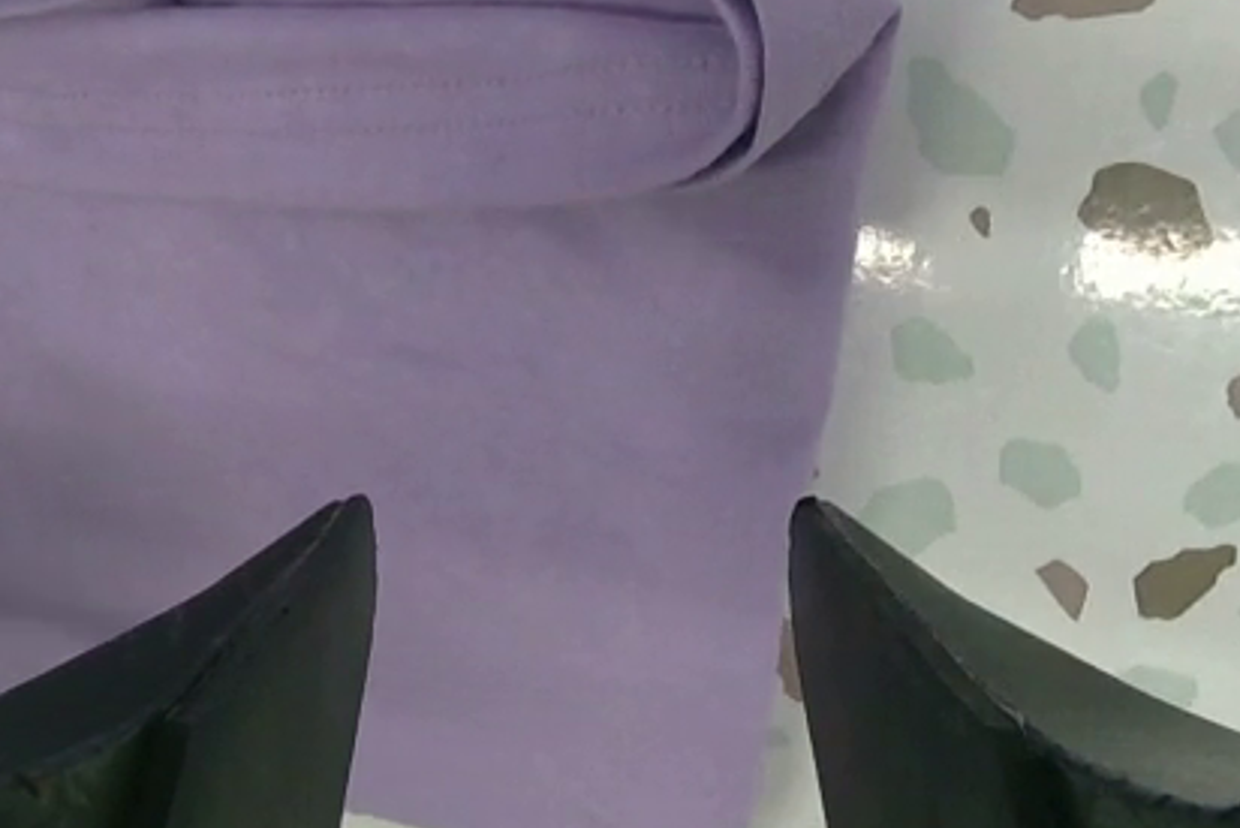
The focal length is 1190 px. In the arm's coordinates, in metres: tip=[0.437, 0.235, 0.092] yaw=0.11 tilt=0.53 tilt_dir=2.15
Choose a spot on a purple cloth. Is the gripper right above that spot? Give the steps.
Purple cloth: at (242, 82)
Where the gripper would land: (679, 341)
Error right in the picture ≈ -0.075 m
Error up in the picture ≈ 0.042 m
Picture right, in the arm's axes = (cos(yaw), sin(yaw)) = (cos(0.11), sin(0.11)) = (0.994, 0.110)
Picture up, in the arm's axes = (-sin(yaw), cos(yaw)) = (-0.110, 0.994)
Move = error right * picture right + error up * picture up = -0.075 * (0.994, 0.110) + 0.042 * (-0.110, 0.994) = (-0.079, 0.033) m
Goal = tip + move = (0.437, 0.235) + (-0.079, 0.033) = (0.358, 0.268) m
Length of the move = sqrt((-0.079)^2 + 0.033^2) = 0.086 m
Lined up (within 0.02 m)? 0.086 >= 0.02, so no
